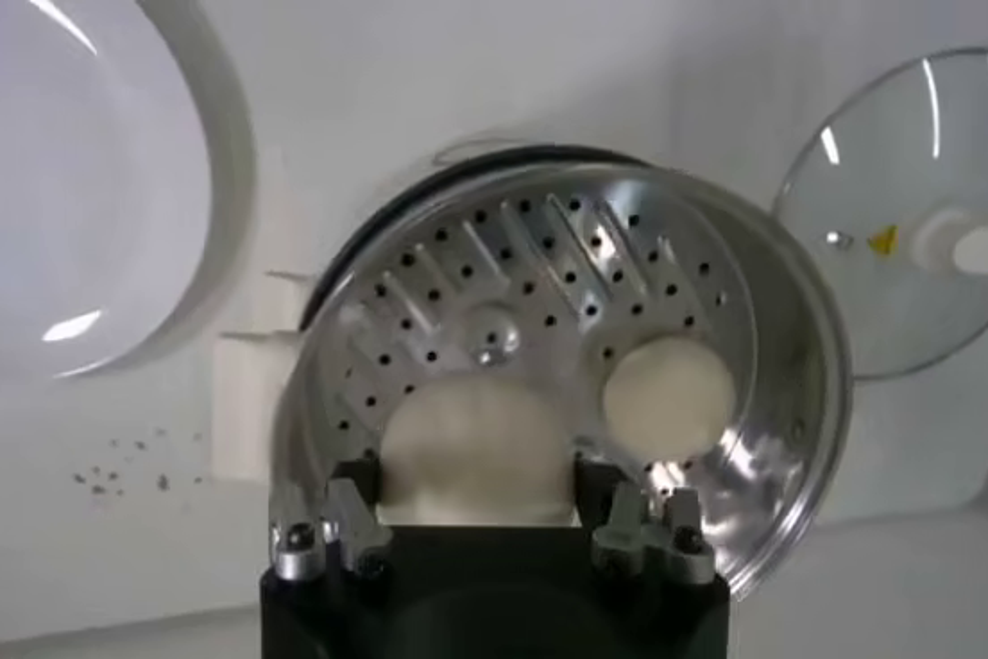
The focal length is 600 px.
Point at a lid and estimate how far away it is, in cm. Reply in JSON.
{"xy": [915, 199], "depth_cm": 51.2}
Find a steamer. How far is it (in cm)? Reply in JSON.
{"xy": [763, 323], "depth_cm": 34.9}
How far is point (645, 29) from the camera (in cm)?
43.5
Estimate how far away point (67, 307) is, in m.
0.441
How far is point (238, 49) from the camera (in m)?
0.404
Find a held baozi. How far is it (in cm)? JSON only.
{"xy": [475, 448], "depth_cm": 22.6}
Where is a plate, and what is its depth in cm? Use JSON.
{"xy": [138, 181], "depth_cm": 41.4}
